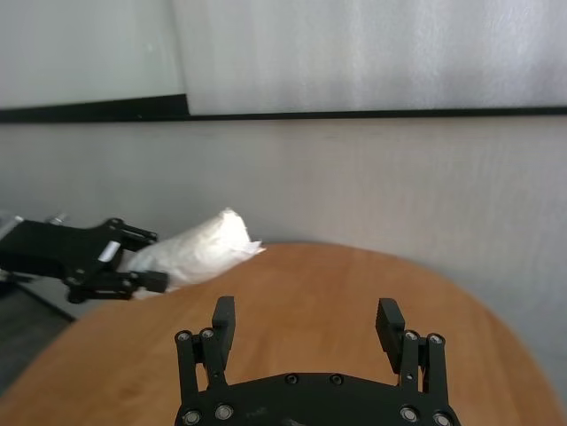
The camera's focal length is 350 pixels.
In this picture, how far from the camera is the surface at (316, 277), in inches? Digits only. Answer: 22.5
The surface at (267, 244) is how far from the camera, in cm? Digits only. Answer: 70.4
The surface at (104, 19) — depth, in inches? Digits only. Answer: 32.7
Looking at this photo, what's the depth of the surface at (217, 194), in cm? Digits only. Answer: 81.2
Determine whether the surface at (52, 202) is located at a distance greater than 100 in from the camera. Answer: No
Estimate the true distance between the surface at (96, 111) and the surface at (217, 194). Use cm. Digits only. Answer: 46.8
